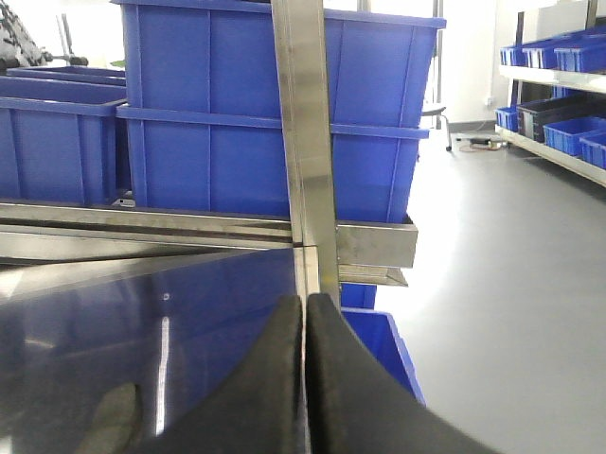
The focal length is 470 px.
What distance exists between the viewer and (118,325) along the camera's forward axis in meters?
0.508

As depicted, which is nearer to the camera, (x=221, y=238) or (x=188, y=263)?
(x=188, y=263)

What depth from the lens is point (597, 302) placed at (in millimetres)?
1953

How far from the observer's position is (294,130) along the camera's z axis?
0.624 metres

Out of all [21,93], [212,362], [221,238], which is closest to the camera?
[212,362]

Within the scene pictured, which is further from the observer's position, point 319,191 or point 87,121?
point 87,121

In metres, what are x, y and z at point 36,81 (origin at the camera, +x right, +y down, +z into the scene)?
(-0.521, -0.255, 0.922)

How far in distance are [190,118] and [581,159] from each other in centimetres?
305.0

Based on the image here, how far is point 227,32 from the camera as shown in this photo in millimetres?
672

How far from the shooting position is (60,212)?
0.706 m

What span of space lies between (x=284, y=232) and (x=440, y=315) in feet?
4.703

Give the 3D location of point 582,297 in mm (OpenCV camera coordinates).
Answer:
(1188, 366, 2001)

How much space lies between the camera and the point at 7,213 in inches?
28.04

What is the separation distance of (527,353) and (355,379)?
6.108 feet

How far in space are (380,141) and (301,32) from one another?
0.221 m

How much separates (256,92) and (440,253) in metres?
2.017

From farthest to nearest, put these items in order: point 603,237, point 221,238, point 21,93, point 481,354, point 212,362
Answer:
1. point 603,237
2. point 481,354
3. point 21,93
4. point 221,238
5. point 212,362

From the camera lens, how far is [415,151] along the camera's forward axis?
73.1cm

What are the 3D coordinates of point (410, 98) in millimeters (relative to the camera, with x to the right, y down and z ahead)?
(163, -171, 709)

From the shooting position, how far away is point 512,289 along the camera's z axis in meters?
2.107

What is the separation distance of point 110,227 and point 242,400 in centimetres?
71.0

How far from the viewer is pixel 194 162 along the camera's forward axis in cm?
73.7
